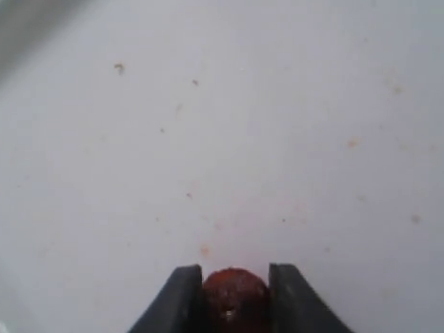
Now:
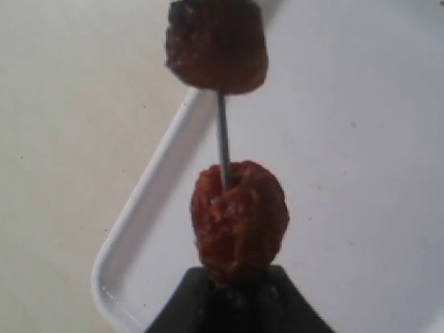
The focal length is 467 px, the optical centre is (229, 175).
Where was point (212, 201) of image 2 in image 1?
moved
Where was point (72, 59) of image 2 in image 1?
out of view
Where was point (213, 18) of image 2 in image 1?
moved
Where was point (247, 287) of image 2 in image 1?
moved
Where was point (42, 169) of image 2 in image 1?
out of view
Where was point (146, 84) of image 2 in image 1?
out of view
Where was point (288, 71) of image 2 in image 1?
out of view
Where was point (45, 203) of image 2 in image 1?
out of view
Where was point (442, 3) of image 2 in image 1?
out of view
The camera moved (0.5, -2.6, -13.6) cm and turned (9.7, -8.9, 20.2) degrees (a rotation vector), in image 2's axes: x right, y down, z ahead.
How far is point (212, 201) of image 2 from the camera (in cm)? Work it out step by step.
Match in image 1: it moved, so can't triangulate
Depth ≈ 10.6 cm
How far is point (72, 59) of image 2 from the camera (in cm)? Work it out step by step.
Match in image 1: out of view, so can't triangulate
Depth ≈ 31.8 cm
